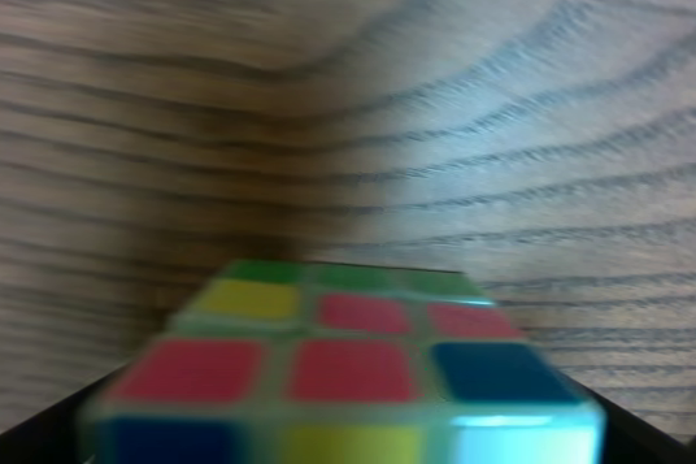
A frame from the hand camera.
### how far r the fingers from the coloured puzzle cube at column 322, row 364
Approximately 43 millimeters

